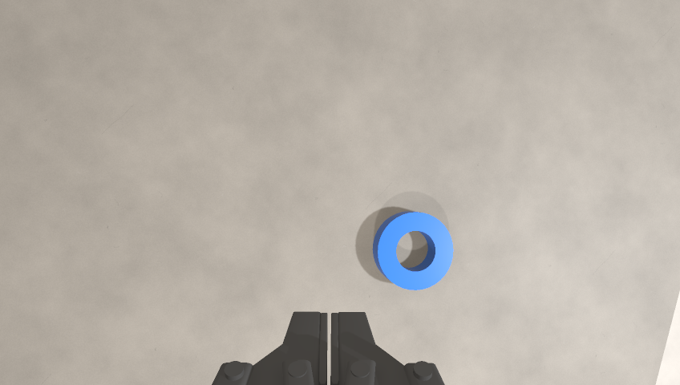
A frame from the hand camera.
[request] gripper has to go left to reach the roll of tape at pixel <433, 257>? Reply YES or NO.
[reply] NO
[request] Estimate how far the spot at pixel <82, 259> sits to the left or right of the gripper tips.
[reply] Best guess: 188 mm left.
[request] Determine, in the wrist camera frame, whether the TCP must shift up or down to point straight at the spot at pixel <120, 371>.
[reply] Camera frame says down.
